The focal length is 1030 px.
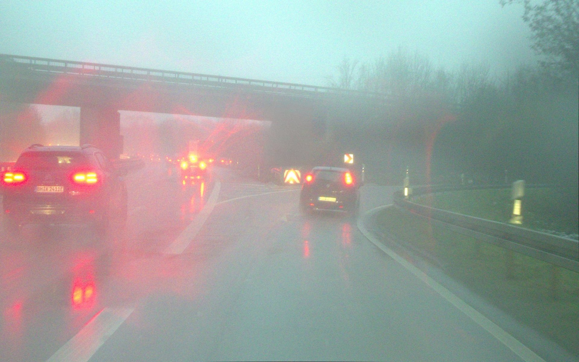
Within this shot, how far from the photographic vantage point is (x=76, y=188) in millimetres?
17249

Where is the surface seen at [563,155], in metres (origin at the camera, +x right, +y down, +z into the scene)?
(3.36, -0.26, 12.60)

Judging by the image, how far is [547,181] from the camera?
12630mm

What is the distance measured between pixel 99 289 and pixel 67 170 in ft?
6.71

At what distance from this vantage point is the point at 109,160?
17336mm

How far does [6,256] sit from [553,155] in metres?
9.18

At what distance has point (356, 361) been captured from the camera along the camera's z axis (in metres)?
7.86

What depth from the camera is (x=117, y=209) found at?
17430 millimetres

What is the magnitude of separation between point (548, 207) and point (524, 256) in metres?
0.65

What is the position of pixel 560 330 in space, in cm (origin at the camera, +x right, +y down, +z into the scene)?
(240, 134, 910)

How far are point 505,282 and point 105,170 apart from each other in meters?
7.45

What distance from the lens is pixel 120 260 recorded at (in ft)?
57.3

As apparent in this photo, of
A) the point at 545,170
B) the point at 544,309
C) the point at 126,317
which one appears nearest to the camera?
the point at 126,317

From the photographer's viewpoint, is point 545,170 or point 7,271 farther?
point 7,271

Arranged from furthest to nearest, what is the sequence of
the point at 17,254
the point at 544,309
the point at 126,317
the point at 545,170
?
the point at 17,254 > the point at 545,170 > the point at 544,309 > the point at 126,317

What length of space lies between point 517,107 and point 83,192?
7822 mm

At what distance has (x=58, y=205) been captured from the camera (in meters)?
17.2

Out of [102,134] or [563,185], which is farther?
[102,134]

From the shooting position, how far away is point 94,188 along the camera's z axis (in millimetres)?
17393

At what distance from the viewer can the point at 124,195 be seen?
17524mm

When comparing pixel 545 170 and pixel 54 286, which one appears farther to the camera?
pixel 54 286

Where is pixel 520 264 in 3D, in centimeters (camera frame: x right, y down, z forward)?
(286, 106, 1268)

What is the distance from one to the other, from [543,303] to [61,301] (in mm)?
8909
